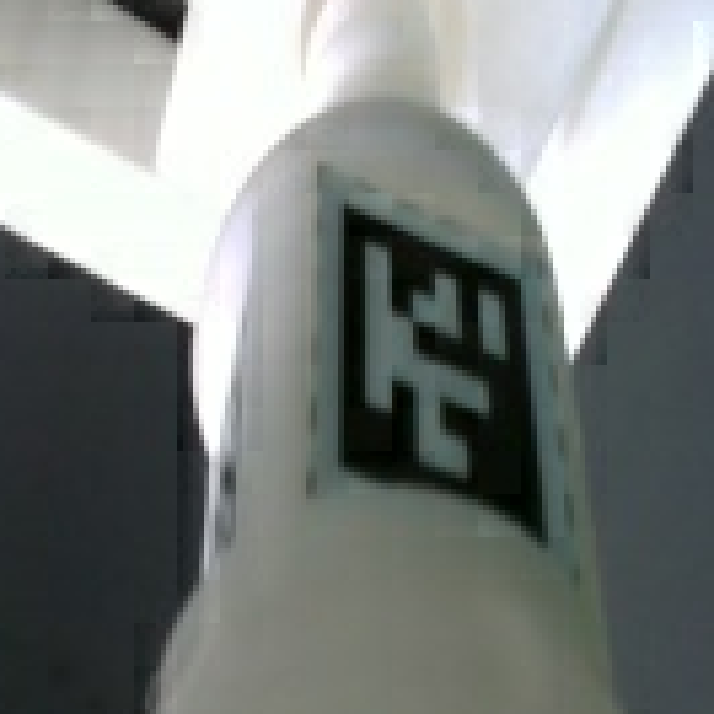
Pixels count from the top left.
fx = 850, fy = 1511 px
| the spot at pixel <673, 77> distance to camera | 171 mm. |
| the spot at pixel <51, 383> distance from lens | 238 mm. |
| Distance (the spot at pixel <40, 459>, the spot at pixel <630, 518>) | 181 mm. |
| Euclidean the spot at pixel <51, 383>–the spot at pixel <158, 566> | 52 mm. |
